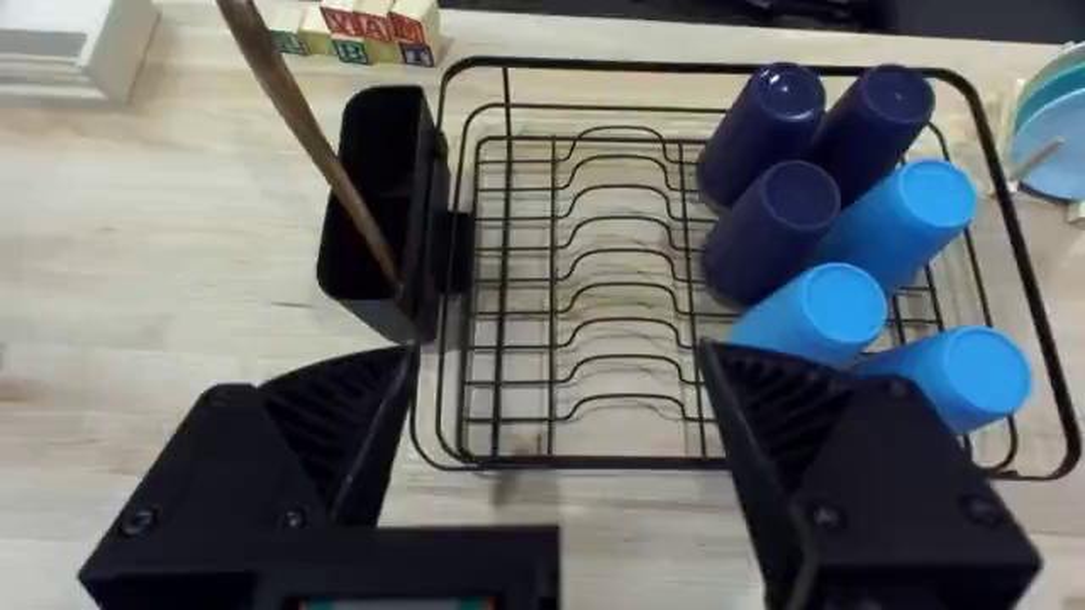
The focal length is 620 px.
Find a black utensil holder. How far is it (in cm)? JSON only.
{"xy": [394, 149], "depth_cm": 45.6}
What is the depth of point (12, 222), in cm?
51.2
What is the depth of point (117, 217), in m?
0.515
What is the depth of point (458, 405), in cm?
45.6
